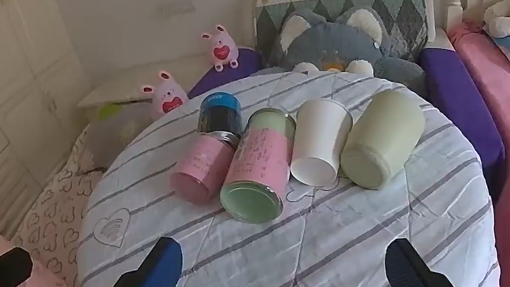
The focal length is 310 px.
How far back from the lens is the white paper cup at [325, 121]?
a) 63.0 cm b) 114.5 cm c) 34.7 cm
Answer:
c
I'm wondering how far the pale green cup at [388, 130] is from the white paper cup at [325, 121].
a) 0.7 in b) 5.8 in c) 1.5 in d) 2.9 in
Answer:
d
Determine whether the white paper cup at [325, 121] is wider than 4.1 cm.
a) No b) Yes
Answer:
b
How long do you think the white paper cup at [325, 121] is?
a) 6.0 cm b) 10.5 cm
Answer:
b
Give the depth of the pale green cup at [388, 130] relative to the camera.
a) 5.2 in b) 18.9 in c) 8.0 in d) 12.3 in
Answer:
d
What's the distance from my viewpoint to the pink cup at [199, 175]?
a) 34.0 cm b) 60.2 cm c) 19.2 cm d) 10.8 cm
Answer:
a
